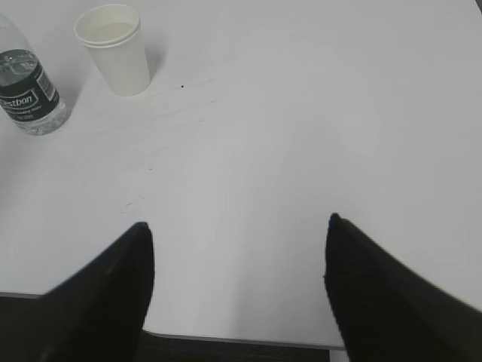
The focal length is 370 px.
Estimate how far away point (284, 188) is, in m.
0.383
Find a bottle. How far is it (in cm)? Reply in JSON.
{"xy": [31, 99], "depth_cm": 39.0}
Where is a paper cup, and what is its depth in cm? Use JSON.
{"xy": [108, 29], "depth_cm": 43.2}
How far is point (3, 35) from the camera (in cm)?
35.1
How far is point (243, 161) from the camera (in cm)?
40.6
